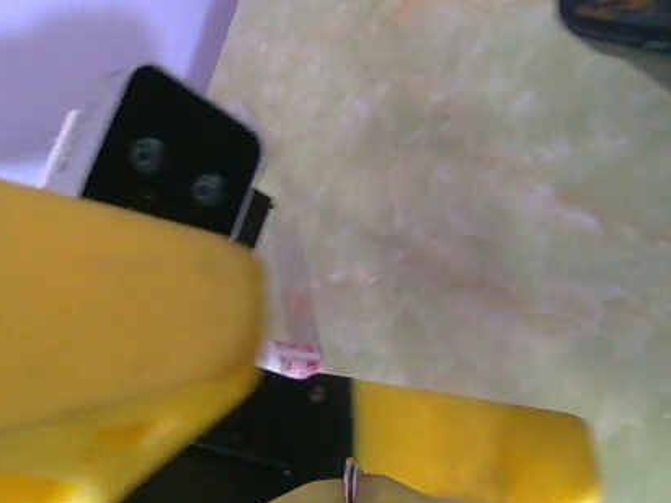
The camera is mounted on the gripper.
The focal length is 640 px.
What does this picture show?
A blurry close view of yellow and black gripper parts over a pale marbled surface, with a black-faced device with two round lenses at the left and part of a dark object in the top right corner.
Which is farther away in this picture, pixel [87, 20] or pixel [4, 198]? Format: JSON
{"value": "pixel [87, 20]"}
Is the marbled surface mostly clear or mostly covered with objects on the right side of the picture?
Mostly clear
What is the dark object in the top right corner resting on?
The pale marbled surface
